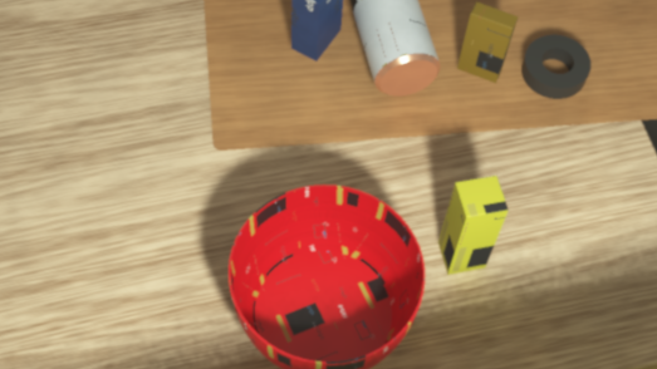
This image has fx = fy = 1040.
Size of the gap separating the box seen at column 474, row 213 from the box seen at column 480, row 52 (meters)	0.176
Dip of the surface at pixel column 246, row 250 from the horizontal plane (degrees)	82
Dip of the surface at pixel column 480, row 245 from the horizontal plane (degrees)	90
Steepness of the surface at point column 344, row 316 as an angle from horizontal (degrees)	0
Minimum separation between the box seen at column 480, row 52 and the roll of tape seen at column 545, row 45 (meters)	0.021
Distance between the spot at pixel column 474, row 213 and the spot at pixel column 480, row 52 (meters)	0.235
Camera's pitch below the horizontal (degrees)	60
